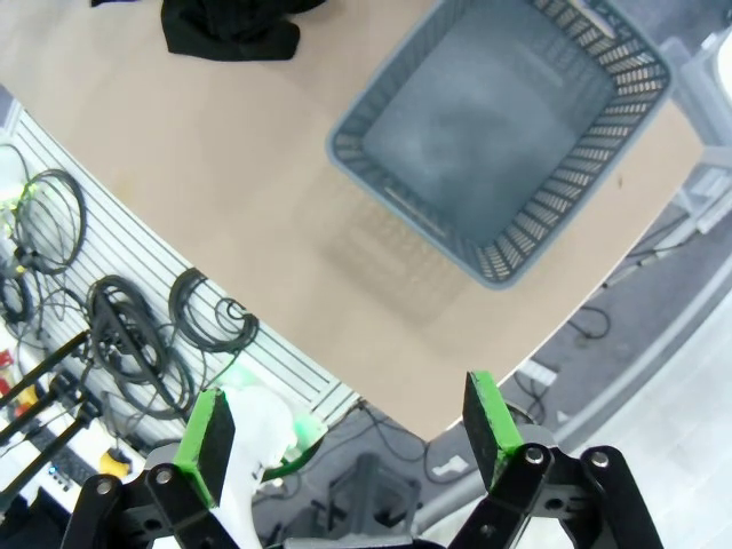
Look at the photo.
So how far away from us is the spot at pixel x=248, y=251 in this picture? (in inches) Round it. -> 21 in
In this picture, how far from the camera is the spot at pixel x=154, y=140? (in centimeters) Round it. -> 51 cm
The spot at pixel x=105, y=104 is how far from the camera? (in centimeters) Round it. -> 50 cm
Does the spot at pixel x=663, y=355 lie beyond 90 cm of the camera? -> Yes
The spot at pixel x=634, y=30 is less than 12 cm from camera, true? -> No
